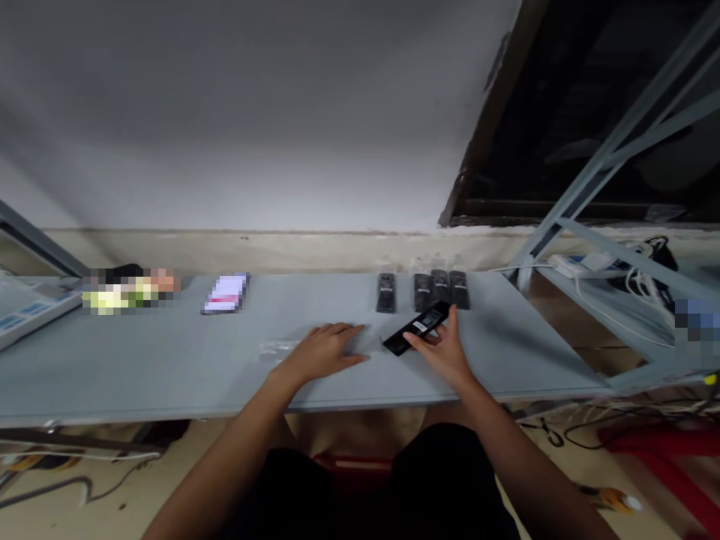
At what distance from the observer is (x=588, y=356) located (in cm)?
145.8

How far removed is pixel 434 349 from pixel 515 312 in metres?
0.278

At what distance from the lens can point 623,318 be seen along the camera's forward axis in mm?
478

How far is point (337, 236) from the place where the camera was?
2.120 feet

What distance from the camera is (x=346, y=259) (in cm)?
66.9

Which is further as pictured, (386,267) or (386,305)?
(386,267)

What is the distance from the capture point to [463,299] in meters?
0.580

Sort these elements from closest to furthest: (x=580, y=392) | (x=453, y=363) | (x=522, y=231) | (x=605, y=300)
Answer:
1. (x=453, y=363)
2. (x=580, y=392)
3. (x=605, y=300)
4. (x=522, y=231)

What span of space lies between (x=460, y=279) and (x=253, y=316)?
526mm

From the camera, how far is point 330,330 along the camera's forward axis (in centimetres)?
44.1

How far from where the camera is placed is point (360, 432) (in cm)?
91.8

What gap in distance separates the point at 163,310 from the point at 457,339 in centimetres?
61.2

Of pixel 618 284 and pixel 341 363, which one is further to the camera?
pixel 618 284

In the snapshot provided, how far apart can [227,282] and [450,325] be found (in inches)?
20.75

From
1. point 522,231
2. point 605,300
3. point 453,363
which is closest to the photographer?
point 453,363

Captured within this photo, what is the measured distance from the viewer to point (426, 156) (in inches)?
19.86

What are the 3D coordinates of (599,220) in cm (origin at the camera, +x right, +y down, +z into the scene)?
(67.0, -18.5, 65.7)

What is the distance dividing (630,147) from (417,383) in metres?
0.648

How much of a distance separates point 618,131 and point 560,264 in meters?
0.382

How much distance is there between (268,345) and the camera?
0.461 metres

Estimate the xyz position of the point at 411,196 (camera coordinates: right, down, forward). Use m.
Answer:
(0.124, -0.236, 0.576)

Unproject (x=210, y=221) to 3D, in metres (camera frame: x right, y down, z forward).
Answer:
(-0.395, -0.173, 0.640)

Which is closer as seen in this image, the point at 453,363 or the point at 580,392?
the point at 453,363
